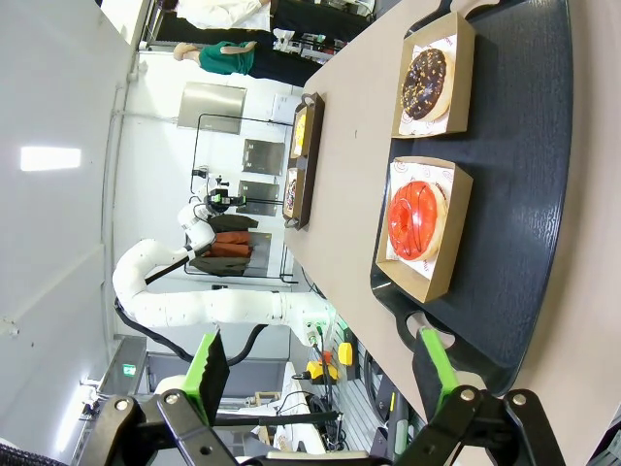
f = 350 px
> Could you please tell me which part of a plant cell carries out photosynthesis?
The chloroplast
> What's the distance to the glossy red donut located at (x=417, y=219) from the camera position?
Roughly 0.374 m.
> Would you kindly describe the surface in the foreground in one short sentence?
It is a plain beige tabletop.
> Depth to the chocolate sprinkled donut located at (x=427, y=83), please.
Roughly 0.362 m.
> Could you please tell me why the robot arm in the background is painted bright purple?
It's actually white, not purple.
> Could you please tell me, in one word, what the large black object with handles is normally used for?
Serving
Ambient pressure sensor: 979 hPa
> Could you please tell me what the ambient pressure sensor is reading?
The ambient pressure sensor reads 979 hPa.
